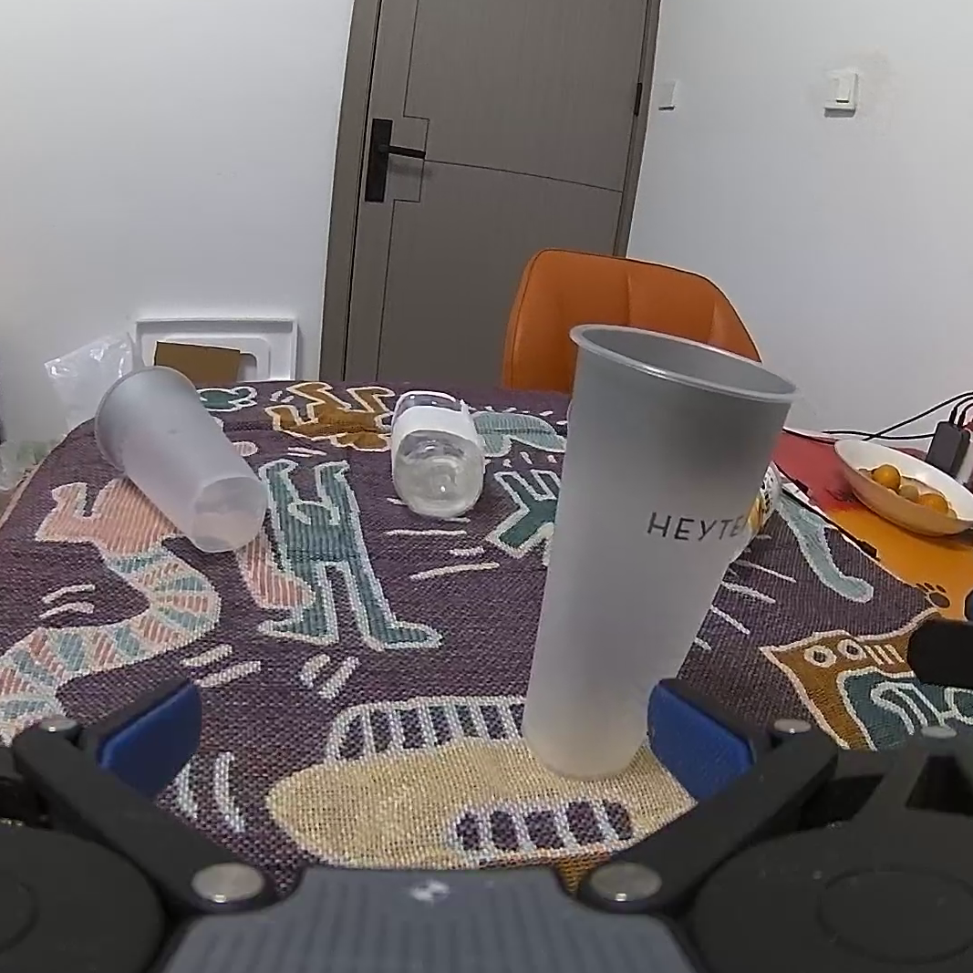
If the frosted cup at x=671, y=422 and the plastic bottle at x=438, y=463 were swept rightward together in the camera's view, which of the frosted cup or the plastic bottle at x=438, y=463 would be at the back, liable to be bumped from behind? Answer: The plastic bottle
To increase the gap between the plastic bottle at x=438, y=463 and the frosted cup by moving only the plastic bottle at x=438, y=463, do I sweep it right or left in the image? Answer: Left
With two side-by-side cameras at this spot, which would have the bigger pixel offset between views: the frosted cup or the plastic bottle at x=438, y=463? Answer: The frosted cup
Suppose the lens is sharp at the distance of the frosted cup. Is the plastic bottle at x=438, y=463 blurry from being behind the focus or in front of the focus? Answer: Behind the focus
